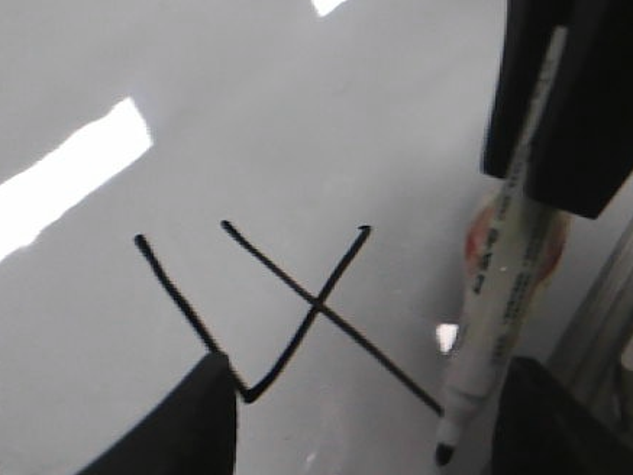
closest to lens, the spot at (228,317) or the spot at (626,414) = The spot at (228,317)
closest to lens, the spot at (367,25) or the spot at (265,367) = The spot at (265,367)
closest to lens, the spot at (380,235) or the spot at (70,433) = The spot at (70,433)
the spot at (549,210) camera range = 0.18 m
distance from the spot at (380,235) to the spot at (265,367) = 0.07 m
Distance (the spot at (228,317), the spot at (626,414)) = 0.33 m
